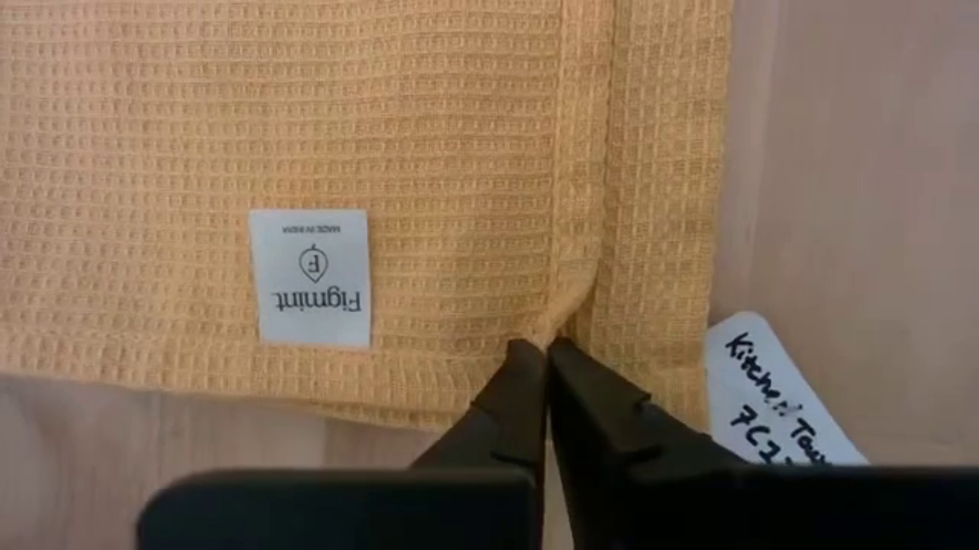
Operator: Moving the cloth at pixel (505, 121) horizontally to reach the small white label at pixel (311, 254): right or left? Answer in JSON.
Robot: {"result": "left"}
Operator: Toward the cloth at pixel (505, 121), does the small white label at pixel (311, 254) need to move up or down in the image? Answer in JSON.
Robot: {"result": "up"}
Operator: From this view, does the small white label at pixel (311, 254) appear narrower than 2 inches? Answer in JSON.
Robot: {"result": true}
